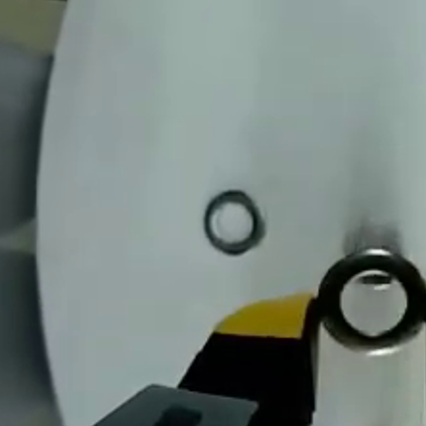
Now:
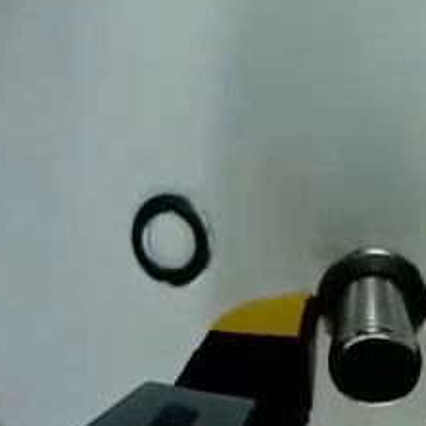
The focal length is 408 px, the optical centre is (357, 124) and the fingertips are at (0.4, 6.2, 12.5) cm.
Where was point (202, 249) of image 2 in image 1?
[258, 228]
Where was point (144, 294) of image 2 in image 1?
[208, 264]
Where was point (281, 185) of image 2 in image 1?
[313, 183]
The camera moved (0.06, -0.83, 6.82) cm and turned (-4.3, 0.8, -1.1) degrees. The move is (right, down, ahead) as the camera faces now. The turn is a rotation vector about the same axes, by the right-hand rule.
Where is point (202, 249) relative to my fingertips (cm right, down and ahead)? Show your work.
Match in image 1: (258, 228)
Lens distortion: too large to triangulate
Estimated depth ~ 13.6 cm
Right of the camera ~ -5.6 cm
Down from the camera ~ 4.6 cm
Offset = (right, down, depth) - fingertips = (-5.6, 4.6, 13.6) - (0.4, 6.2, 12.5) = (-6.0, -1.6, 1.1) cm
Between the fingers? no
